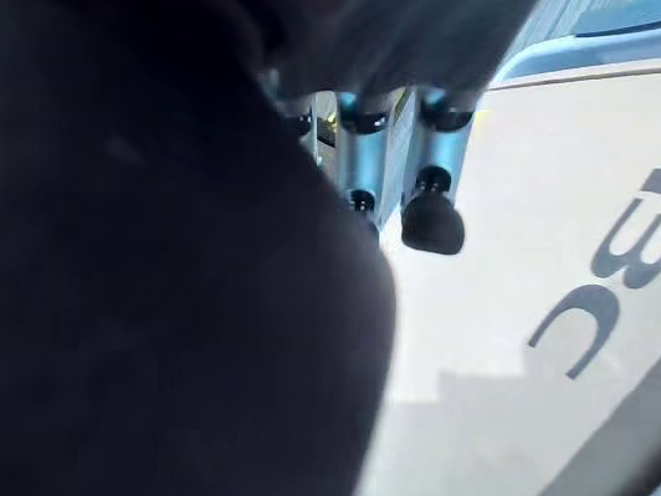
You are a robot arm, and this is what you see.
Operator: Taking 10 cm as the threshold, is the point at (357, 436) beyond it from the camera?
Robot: No
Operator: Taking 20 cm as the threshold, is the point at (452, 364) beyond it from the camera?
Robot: Yes
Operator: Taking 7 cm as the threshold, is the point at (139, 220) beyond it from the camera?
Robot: No
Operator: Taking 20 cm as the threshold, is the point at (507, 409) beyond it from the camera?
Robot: Yes
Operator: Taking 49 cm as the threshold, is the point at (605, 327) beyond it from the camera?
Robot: No
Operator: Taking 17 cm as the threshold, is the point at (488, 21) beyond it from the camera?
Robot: No
